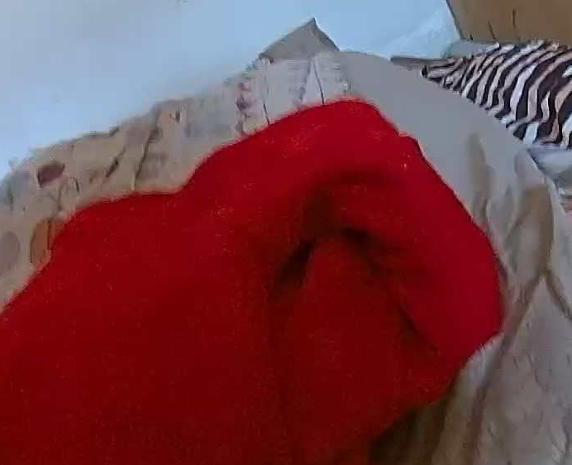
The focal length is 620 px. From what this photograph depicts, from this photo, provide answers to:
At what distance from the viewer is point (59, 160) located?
0.81m

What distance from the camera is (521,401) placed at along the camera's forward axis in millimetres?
170

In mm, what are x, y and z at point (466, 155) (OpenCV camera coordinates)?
(130, -60, 433)

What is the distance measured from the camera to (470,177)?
0.38 meters

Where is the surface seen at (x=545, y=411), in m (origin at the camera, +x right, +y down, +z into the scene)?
(0.077, 0.051, 0.164)

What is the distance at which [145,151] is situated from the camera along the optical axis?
74.4 cm

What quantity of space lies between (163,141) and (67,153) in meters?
0.17

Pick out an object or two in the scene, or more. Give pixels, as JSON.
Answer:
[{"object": "red garment", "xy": [153, 350]}]

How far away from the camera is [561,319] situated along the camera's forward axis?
0.623 ft

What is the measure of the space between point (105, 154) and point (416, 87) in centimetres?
40.1

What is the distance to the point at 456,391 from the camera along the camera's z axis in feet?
0.62

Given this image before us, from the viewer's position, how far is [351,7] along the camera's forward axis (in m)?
1.48

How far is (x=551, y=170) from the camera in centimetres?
39.8
